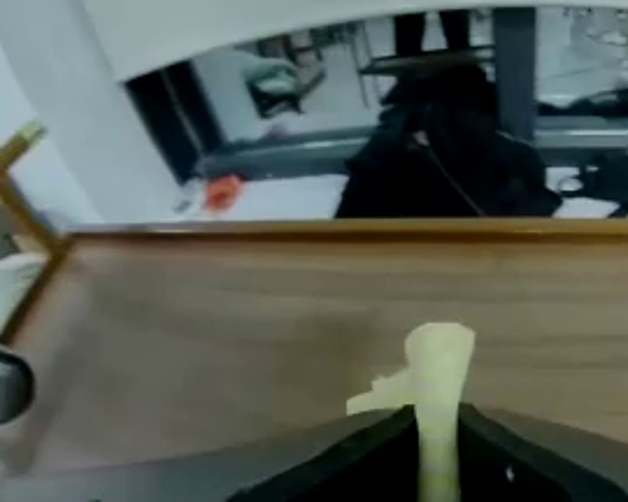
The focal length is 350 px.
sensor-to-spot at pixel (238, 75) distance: 125.9 cm
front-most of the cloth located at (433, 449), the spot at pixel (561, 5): the cloth located at (433, 449)
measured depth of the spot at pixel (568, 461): 5.4 cm
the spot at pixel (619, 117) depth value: 62.7 cm
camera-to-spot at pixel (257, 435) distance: 19.0 cm
